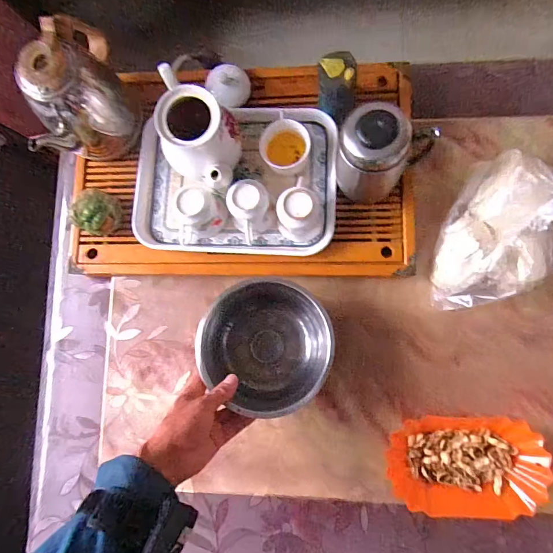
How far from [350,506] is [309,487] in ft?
0.22

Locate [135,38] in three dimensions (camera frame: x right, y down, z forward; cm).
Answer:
(-48.2, -82.0, 127.8)

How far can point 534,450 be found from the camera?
51.1cm

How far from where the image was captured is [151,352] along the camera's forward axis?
2.070 ft

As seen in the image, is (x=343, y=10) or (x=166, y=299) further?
(x=343, y=10)

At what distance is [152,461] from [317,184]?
0.43m

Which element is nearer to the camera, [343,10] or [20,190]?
[20,190]

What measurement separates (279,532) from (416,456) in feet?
0.79

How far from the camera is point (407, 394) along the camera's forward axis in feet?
1.86

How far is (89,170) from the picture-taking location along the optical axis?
63.3cm

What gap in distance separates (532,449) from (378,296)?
0.30 metres

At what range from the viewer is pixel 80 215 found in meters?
0.57

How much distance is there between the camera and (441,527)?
0.54 m

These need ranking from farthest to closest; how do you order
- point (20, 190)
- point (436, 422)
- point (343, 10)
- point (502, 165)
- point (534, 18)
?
point (343, 10)
point (534, 18)
point (20, 190)
point (436, 422)
point (502, 165)

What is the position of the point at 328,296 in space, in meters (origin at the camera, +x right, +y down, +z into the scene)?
(0.085, 0.032, 0.602)

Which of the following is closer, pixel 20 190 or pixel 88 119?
pixel 88 119

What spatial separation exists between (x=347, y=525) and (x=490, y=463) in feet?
0.75

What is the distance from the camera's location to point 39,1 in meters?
1.02

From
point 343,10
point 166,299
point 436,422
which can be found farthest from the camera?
point 343,10

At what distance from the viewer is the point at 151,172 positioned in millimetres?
609

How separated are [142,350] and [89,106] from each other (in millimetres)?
386

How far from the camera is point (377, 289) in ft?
1.96

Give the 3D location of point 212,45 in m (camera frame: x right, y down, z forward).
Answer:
(-0.238, -0.870, 1.391)
